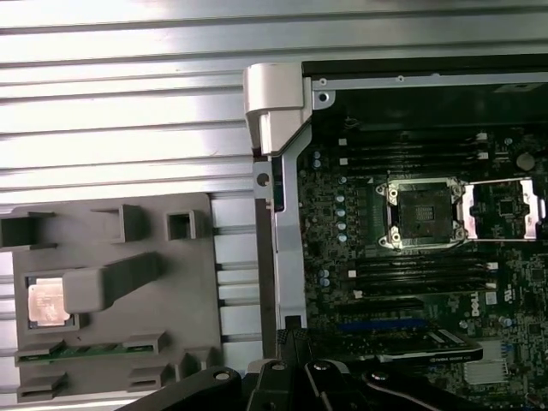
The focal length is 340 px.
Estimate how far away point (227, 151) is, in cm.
38.0
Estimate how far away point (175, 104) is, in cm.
38.0
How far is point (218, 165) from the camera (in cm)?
38.0
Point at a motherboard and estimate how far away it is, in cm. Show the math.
Pixel: (425, 247)
Opposite edges: (422, 130), (422, 375)
Apparent size = 375 - 130 = 245 px
True size: about 26.1 cm
Distance = focal length * true size / apparent size = 340 * 26.1 / 245 = 36.2 cm
